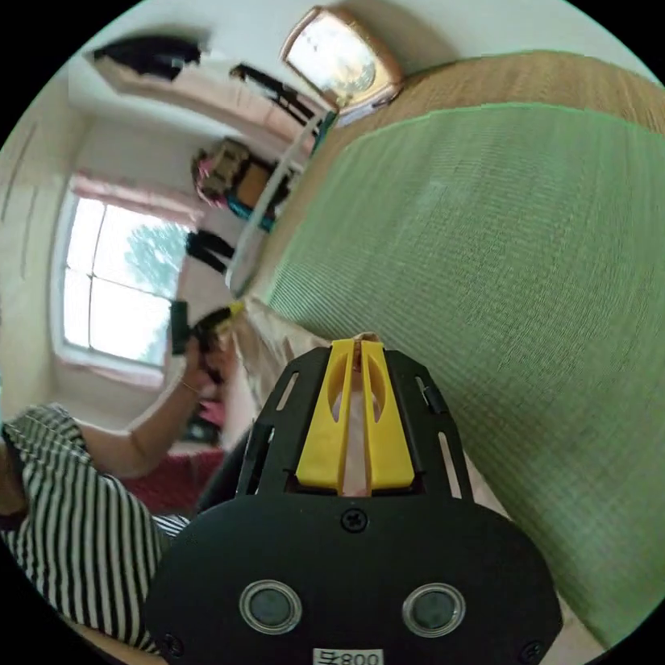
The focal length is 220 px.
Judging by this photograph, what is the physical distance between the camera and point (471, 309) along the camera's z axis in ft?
0.760

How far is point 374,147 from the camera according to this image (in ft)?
1.698

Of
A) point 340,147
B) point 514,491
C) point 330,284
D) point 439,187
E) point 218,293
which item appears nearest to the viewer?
point 514,491

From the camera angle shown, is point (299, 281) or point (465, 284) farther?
point (299, 281)

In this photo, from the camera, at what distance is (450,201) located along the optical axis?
28.8 cm

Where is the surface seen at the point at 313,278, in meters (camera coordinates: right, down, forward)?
(-0.047, -0.134, 0.553)

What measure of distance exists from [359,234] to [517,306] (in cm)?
34.7

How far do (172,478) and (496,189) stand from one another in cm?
161.7

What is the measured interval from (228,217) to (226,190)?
102.1cm

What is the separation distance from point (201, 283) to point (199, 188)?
6.124ft

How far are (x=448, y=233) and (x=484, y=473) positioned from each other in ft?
1.012

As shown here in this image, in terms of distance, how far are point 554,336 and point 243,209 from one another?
342.3 centimetres

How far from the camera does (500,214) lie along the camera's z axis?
22.0 cm

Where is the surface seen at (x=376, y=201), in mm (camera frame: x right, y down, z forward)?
(88, -282, 436)

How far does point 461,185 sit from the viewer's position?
27.5 cm

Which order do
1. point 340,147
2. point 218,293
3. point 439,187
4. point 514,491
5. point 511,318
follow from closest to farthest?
point 514,491
point 511,318
point 439,187
point 340,147
point 218,293

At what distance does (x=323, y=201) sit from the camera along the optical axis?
65.9 centimetres

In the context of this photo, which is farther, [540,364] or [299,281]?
[299,281]

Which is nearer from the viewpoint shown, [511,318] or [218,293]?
[511,318]

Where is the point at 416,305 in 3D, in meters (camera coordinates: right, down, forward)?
(0.116, -0.039, 0.298)

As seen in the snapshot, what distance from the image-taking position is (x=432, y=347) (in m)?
0.262

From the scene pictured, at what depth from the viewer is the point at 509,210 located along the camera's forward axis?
21.0 centimetres

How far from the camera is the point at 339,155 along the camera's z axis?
0.689 metres
